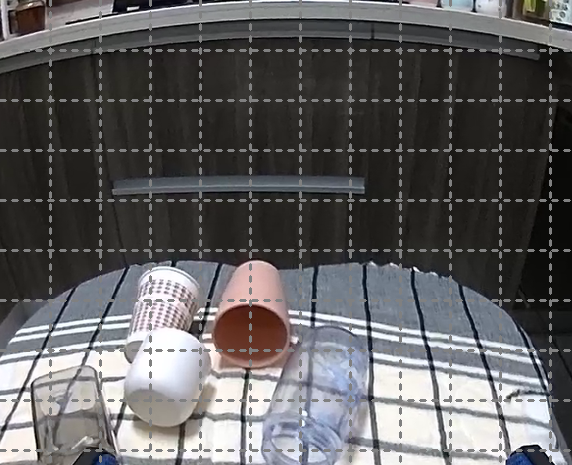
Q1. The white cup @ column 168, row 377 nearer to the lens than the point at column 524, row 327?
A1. Yes.

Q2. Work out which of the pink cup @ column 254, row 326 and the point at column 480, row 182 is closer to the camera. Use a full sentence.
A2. Of the point at column 480, row 182 and the pink cup @ column 254, row 326, the one nearer the lens is the pink cup @ column 254, row 326.

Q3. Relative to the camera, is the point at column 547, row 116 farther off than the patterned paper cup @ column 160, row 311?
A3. Yes.

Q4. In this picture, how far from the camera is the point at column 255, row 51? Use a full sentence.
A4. The point at column 255, row 51 appears at a camera distance of 0.946 m.

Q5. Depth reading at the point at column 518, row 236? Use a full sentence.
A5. Along the camera's viewing axis, the point at column 518, row 236 is 1.067 m out.

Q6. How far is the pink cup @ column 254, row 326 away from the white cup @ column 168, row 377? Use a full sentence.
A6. The actual distance between the pink cup @ column 254, row 326 and the white cup @ column 168, row 377 is close to 0.119 m.

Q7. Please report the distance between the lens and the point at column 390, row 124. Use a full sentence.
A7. Measured from the camera, the point at column 390, row 124 is 0.992 m away.

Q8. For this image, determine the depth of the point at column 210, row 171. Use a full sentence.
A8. The point at column 210, row 171 is at a depth of 1.074 m.

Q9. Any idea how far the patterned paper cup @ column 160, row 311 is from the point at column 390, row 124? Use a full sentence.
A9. The patterned paper cup @ column 160, row 311 and the point at column 390, row 124 sit about 0.709 m from each other.

